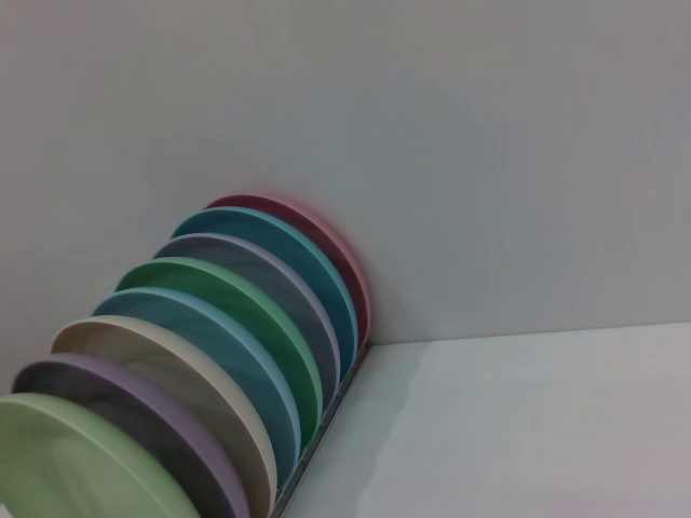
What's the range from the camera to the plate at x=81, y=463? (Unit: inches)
14.4 inches.

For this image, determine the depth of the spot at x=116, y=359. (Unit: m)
0.442 metres.

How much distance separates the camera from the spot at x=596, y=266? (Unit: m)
0.467 metres.

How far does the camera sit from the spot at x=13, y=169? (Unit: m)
0.686 metres.

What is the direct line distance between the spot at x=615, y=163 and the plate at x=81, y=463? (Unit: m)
0.366 metres.

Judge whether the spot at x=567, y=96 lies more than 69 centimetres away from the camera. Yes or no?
No.

